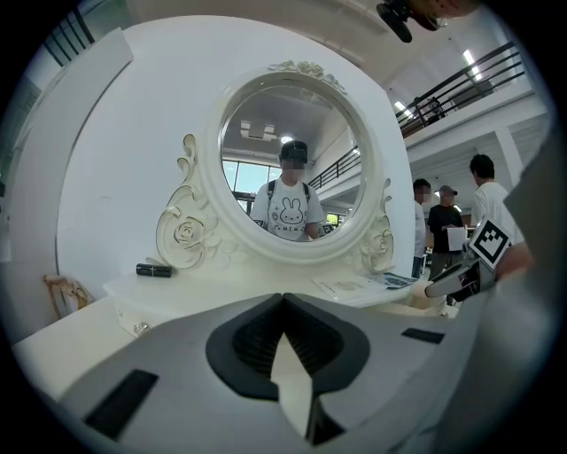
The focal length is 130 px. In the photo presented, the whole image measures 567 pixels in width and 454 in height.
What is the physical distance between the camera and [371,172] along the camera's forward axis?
36.0 cm

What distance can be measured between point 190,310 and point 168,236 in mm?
166

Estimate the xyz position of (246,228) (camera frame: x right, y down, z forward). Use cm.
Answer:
(-7.1, 0.8, 26.4)

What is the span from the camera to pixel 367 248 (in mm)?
341

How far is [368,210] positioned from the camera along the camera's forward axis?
334mm

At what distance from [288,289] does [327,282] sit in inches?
3.73

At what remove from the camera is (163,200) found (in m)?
0.23

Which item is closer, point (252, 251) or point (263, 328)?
point (263, 328)

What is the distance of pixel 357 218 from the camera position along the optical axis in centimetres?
33.6

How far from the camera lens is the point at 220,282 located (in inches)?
10.08

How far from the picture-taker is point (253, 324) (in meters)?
0.07

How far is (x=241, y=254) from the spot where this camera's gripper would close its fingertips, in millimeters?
187

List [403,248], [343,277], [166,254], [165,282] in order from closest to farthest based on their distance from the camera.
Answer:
1. [165,282]
2. [166,254]
3. [343,277]
4. [403,248]

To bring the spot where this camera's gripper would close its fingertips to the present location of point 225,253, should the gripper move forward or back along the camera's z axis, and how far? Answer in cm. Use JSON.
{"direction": "forward", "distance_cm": 15.5}

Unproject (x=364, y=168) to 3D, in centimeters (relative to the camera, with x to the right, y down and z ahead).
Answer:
(27.1, -18.2, 38.0)

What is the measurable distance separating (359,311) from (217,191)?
28.5 centimetres

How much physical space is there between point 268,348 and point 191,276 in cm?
24.7

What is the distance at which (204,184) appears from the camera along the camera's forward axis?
0.817 feet

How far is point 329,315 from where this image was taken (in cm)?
6.7

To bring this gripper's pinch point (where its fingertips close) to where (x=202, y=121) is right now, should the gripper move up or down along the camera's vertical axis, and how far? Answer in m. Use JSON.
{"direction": "up", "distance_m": 0.300}

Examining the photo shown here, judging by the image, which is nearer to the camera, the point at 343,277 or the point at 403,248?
the point at 343,277

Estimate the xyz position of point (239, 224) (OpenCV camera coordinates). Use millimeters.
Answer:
(-85, 1, 261)

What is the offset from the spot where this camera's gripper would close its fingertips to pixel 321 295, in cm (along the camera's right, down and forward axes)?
(6.6, 8.1, 12.0)

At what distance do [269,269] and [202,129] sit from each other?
1.179 ft

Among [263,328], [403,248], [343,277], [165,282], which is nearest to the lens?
[263,328]

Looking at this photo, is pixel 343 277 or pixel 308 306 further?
pixel 343 277

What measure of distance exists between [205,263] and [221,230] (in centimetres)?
7.8
